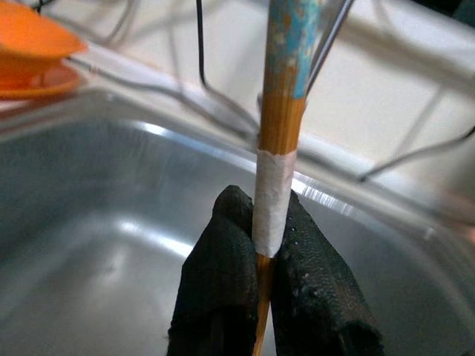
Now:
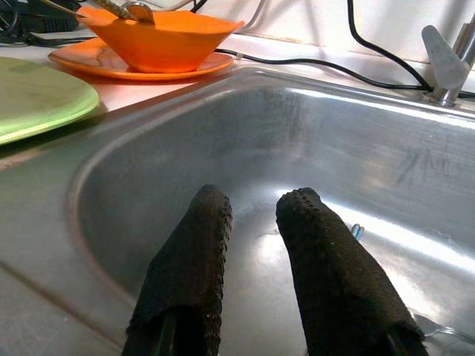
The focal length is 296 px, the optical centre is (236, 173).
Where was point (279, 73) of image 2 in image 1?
[132, 101]
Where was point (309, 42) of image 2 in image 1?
[169, 72]
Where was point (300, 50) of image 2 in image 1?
[161, 78]
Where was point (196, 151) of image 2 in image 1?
[7, 189]
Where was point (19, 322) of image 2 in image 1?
out of view
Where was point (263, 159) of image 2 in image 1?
[105, 190]
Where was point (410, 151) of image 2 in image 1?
hidden
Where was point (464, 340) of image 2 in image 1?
out of view
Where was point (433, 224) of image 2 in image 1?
hidden
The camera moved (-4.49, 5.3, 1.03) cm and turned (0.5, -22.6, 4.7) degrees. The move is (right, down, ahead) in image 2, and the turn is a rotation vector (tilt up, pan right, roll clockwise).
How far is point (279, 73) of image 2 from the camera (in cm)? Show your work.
Match in image 1: (132, 101)
Lens distortion: small
Corrected for the turn = (132, 101) rotated by (-0.5, 22.6, -4.7) degrees = (248, 111)
Shift in y = 111 − 73 = 38 px
Pixels from centre = 111 − 173 = -62 px
Depth = (focal length × move down − pixels from centre × move ahead) / shift = (296 × 5.3 − (-62) × 1.03) / 38 = (1568.8 − (-63.86)) / 38 = 1632.66 / 38 = 43.0 cm
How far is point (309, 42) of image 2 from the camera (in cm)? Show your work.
Match in image 1: (169, 72)
Lens distortion: small
Corrected for the turn = (169, 72) rotated by (-0.5, 22.6, -4.7) degrees = (279, 77)
Shift in y = 77 − 42 = 35 px
Pixels from centre = 77 − 173 = -96 px
Depth = (focal length × move down − pixels from centre × move ahead) / shift = (296 × 5.3 − (-96) × 1.03) / 35 = (1568.8 − (-98.88)) / 35 = 1667.68 / 35 = 47.6 cm
